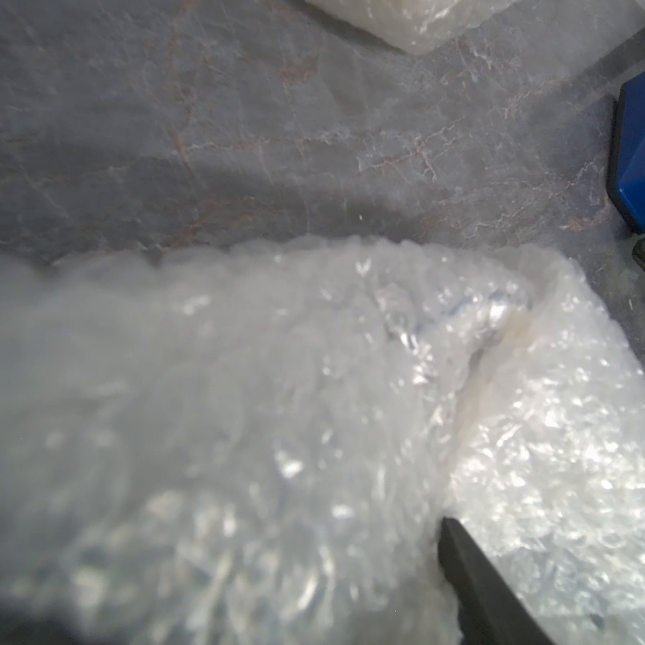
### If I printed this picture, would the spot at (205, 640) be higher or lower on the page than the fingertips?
lower

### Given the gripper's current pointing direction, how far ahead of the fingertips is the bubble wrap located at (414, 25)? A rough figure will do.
9 centimeters

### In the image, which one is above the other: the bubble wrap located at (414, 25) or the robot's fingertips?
the bubble wrap located at (414, 25)

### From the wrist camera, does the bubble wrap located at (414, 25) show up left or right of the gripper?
right

